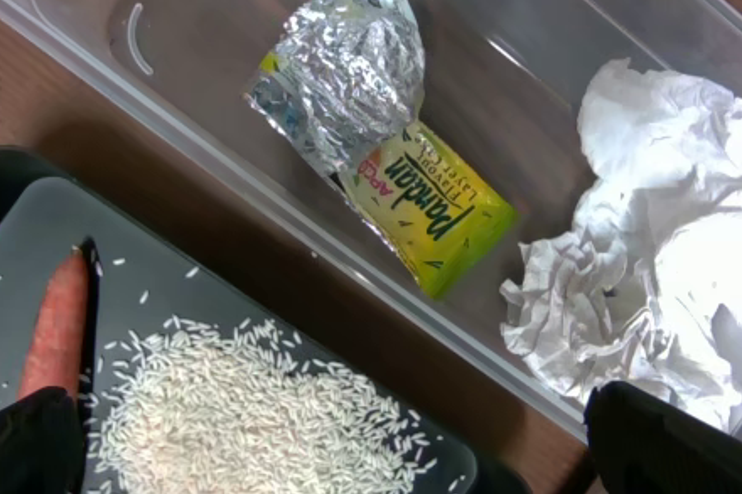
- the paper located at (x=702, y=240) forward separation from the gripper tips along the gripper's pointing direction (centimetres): 11.2
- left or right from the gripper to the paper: right
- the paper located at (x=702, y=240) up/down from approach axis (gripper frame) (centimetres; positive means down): 2.5
